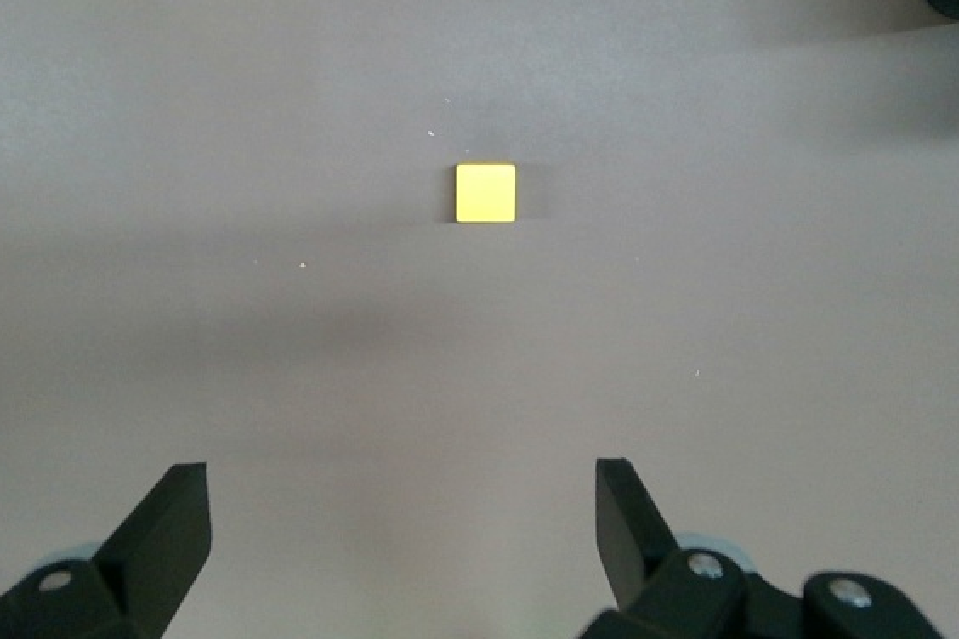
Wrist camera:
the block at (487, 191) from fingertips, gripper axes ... 4.9 cm right; 5.0 cm up; 40.4 cm forward
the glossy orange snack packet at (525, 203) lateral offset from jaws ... no glossy orange snack packet in view
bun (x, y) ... no bun in view
